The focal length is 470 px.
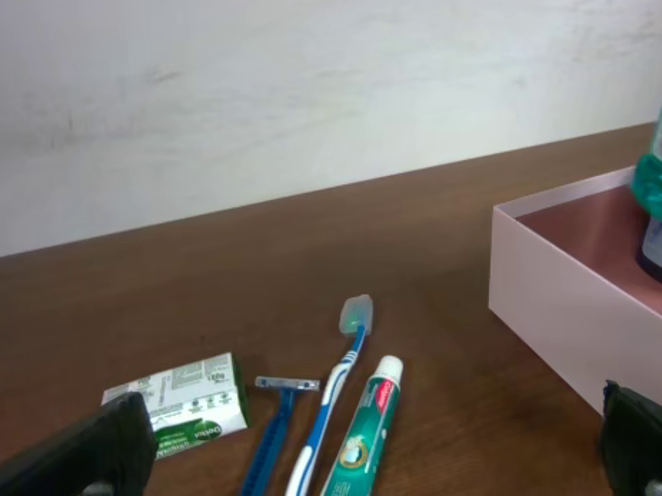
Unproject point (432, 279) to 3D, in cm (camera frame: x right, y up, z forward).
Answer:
(9.4, -2.9, 42.1)

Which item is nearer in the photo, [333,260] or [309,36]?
[333,260]

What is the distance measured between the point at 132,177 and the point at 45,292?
6.28 inches

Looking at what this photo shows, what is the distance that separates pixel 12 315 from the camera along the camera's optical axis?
479 millimetres

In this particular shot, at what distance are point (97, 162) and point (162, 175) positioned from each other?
6.9 centimetres

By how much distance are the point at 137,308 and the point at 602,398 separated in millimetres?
394

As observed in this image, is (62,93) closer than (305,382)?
No

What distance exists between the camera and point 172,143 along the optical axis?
57.1 centimetres

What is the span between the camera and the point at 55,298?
493 millimetres

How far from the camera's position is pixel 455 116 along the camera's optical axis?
62.3 centimetres

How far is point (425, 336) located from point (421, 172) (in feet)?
1.11

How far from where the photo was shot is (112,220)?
1.974 feet

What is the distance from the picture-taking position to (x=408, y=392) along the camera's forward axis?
312 mm

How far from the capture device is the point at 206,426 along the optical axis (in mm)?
296

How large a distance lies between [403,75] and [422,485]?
1.591 ft

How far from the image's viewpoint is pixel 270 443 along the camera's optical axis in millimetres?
288

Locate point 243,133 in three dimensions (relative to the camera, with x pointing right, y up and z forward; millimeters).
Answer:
(-104, 140, 581)

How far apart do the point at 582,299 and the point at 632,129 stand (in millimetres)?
573

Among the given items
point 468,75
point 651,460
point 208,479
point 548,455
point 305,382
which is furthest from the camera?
point 468,75

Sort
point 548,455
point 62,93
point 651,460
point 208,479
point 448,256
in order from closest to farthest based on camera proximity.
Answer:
1. point 651,460
2. point 548,455
3. point 208,479
4. point 448,256
5. point 62,93

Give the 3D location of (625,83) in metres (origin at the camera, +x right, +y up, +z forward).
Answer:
(0.440, 0.247, 0.649)

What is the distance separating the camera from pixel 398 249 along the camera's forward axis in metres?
0.47

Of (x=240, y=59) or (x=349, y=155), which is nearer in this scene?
(x=240, y=59)
